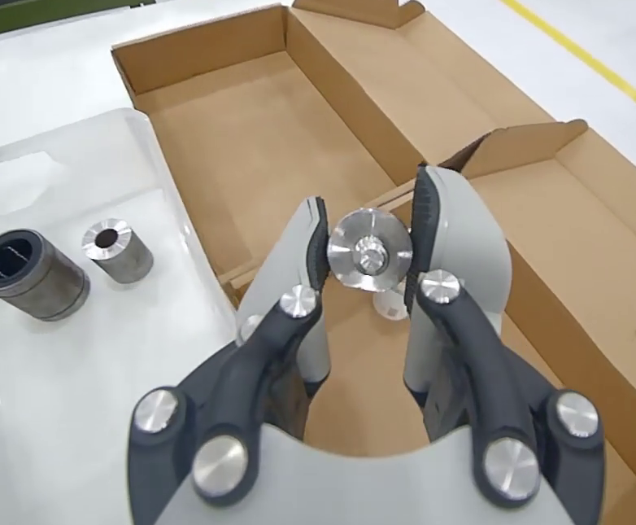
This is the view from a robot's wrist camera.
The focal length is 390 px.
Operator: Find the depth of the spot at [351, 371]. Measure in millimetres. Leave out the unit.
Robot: 342
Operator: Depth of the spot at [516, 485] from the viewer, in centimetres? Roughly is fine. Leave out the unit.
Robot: 6
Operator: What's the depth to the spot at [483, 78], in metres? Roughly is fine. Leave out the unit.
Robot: 0.50
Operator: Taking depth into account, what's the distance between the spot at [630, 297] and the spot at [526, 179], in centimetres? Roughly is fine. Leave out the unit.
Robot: 15
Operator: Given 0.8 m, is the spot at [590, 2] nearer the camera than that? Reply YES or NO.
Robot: NO
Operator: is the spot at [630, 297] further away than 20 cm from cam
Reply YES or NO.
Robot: YES
